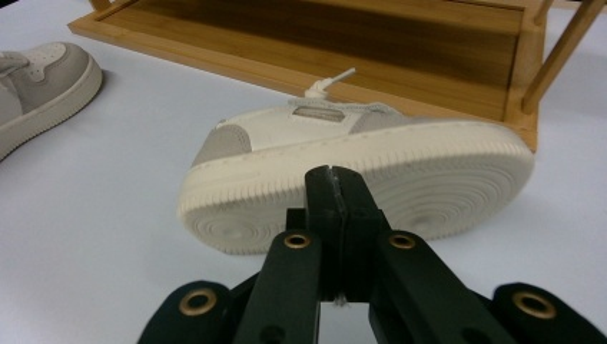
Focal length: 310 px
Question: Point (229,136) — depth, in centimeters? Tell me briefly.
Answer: Relative to the camera, point (229,136) sits at a depth of 14.6 cm.

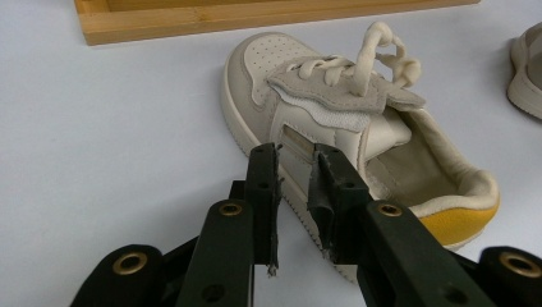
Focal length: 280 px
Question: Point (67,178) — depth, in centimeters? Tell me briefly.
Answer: Relative to the camera, point (67,178) sits at a depth of 13.5 cm.

